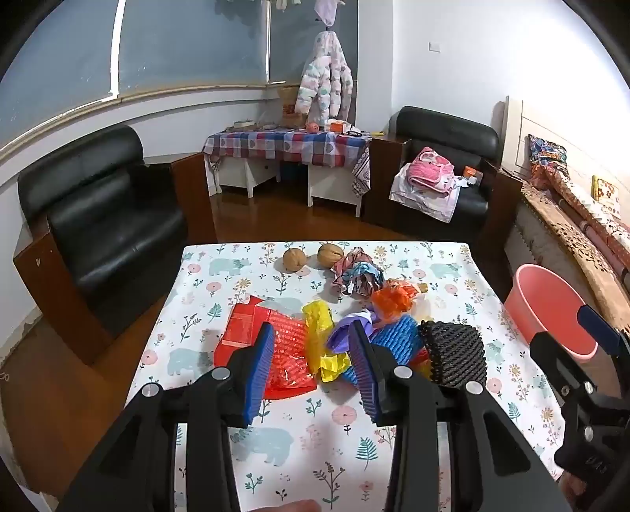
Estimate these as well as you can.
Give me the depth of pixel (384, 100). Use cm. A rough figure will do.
150 cm from the camera.
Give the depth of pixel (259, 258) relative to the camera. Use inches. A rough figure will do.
15 in.
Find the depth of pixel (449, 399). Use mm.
Roughly 65 mm from the viewpoint.
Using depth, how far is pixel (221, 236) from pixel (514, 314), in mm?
roughly 1464 mm
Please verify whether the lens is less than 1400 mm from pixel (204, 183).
yes
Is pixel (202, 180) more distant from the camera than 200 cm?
no
